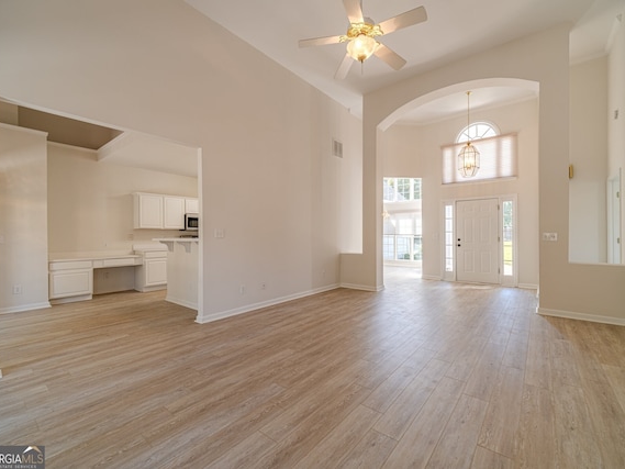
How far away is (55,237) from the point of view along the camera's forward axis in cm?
563

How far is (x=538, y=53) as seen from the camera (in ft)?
12.7

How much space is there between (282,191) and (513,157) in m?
5.32

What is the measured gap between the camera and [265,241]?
4.68 m

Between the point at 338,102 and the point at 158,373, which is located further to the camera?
the point at 338,102

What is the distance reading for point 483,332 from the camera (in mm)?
3204

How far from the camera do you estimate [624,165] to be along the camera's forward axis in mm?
3513

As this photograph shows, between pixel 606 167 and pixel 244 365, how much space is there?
666 centimetres

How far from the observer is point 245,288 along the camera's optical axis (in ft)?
14.3

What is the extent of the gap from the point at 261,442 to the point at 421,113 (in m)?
7.40

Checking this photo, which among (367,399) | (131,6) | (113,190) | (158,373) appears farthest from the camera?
(113,190)

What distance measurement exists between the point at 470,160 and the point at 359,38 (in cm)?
444

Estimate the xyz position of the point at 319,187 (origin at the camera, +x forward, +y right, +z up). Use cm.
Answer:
(583, 16, 100)

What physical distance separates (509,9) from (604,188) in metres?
3.64

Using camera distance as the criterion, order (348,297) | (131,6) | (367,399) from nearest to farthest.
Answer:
(367,399)
(131,6)
(348,297)

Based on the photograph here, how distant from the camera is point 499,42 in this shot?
4085 mm

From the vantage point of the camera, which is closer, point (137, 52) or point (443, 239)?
point (137, 52)

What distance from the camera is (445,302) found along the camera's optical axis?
466cm

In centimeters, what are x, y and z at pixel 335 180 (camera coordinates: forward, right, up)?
(634, 55, 124)

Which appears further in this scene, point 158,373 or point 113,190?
point 113,190

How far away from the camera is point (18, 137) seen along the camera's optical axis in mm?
4689

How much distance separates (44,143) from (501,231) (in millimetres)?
9162

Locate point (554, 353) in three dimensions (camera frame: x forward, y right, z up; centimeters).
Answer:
(259, 239, -117)
